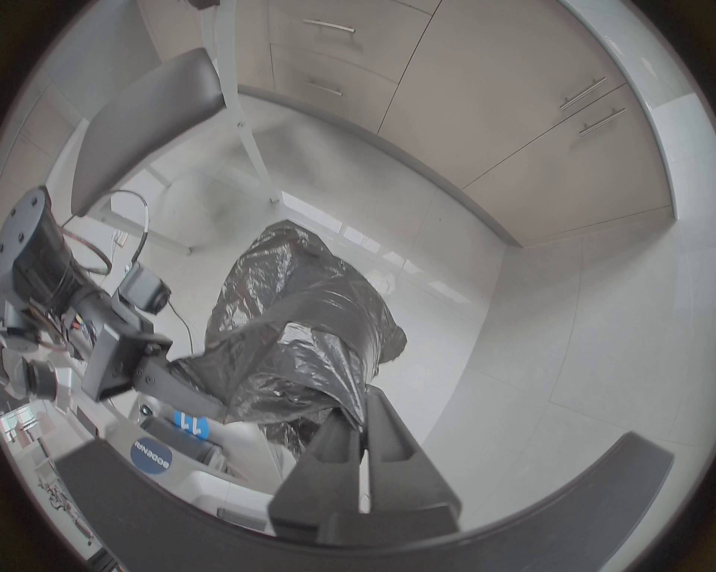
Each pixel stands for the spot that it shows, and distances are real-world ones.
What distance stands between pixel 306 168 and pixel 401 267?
52.0 cm

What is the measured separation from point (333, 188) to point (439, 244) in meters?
0.472

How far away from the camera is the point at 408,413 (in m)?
0.687

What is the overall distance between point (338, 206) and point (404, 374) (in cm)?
67.4

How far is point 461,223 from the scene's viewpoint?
76.8 centimetres

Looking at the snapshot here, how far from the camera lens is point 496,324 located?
698 mm

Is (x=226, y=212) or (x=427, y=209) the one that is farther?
(x=427, y=209)

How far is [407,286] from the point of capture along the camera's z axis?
70.0cm

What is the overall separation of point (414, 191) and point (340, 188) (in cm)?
30.8

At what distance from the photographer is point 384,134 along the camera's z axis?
1.876ft

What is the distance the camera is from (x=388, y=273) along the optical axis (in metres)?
0.687

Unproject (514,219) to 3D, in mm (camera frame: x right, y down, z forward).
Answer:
(608, -262, 596)

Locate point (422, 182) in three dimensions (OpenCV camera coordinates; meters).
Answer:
(0.274, -0.446, 0.739)

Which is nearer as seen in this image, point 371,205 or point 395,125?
point 395,125

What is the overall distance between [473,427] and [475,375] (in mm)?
205

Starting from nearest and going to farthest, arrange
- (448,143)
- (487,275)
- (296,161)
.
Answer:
(448,143)
(296,161)
(487,275)

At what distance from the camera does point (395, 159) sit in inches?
28.28

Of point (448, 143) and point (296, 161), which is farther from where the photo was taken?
point (296, 161)

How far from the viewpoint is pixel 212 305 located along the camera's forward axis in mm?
557

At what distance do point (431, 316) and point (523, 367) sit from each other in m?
0.384

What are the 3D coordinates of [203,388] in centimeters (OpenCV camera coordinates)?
(-11.4, 7.5, 10.7)

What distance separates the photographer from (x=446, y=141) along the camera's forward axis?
48.3 cm

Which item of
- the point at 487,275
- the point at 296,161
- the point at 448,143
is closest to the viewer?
the point at 448,143
